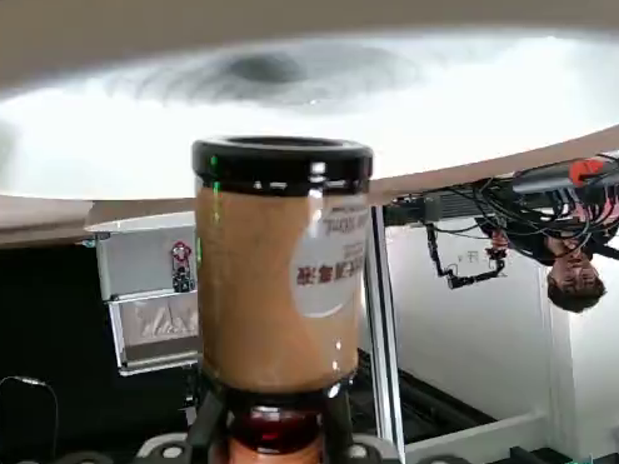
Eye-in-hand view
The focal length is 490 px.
**The surface at (304, 278): how much farther than the surface at (174, 40)? I need it in millimetres.**
About 48 millimetres

**What is the depth value of the outer plate at (278, 86)? I need it in millimetres.**
About 146 millimetres

**how far away is the orange cap at (278, 272) from the camera in this shot
I need it in millimetres.**
About 111 millimetres

**Does the camera see the surface at (312, 186) at a greater distance than the surface at (585, 121)? Reply YES or NO.**
NO

**The surface at (44, 66) — depth? I need it in millimetres.**
About 70 millimetres

